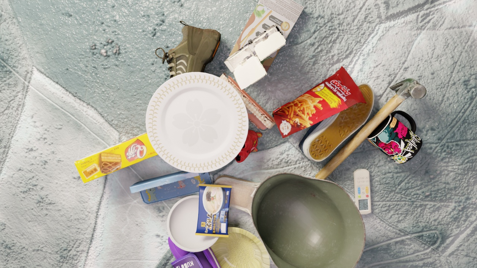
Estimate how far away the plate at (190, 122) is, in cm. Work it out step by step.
Opposite edges: (145, 122), (248, 122)
Physical size across the view ≈ 24.5 cm
Size in the image = 248 - 145 = 103 px
Focal length ≈ 340 px
Depth = focal length * physical size / size in the image = 340 * 24.5 / 103 = 80.9 cm
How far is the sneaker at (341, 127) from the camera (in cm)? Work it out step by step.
Opposite edges: (304, 154), (373, 92)
Physical size across the view ≈ 23.1 cm
Size in the image = sqrt((373 - 304)^2 + (154 - 92)^2) = 93 px
Depth = focal length * physical size / size in the image = 340 * 23.1 / 93 = 84.5 cm
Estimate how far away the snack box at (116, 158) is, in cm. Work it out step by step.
Opposite edges: (78, 173), (151, 143)
Physical size across the view ≈ 20.3 cm
Size in the image = sqrt((151 - 78)^2 + (173 - 143)^2) = 79 px
Depth = focal length * physical size / size in the image = 340 * 20.3 / 79 = 87.4 cm
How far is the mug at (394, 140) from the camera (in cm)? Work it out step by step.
Opposite edges: (380, 150), (412, 118)
Physical size across the view ≈ 11.2 cm
Size in the image = sqrt((412 - 380)^2 + (150 - 118)^2) = 45 px
Depth = focal length * physical size / size in the image = 340 * 11.2 / 45 = 84.6 cm
